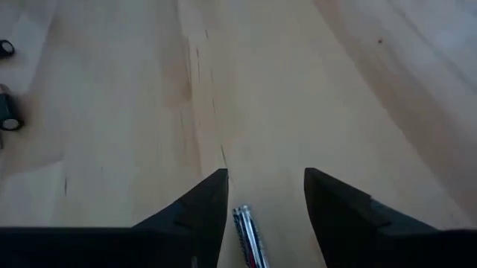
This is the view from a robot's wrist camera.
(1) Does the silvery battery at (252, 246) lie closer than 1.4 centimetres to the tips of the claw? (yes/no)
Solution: no
